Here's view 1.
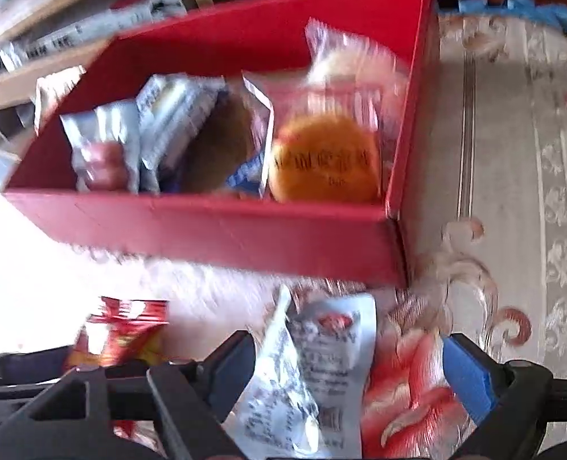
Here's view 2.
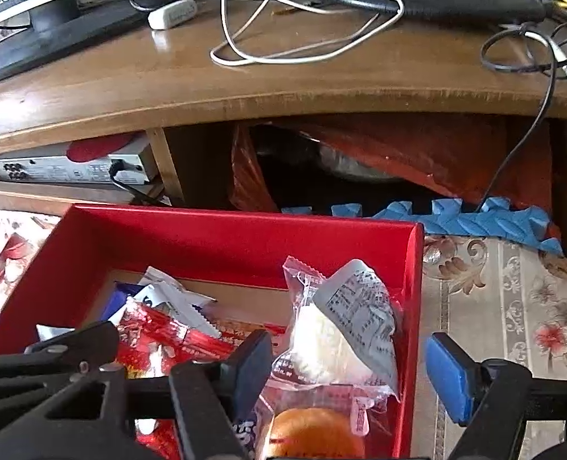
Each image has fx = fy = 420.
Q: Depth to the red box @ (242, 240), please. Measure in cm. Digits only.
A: 29.9
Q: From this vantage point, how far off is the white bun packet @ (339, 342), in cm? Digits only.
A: 21.1
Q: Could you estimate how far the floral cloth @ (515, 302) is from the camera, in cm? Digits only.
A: 26.9
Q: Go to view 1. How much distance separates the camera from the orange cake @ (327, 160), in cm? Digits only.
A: 19.1
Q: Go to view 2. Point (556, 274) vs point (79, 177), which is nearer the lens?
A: point (556, 274)
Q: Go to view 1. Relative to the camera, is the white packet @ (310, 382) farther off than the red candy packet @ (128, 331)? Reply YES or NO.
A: NO.
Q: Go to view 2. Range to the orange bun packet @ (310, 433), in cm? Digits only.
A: 18.1
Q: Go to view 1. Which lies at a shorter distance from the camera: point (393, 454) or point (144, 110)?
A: point (393, 454)
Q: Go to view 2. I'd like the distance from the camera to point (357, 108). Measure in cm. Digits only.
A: 27.1
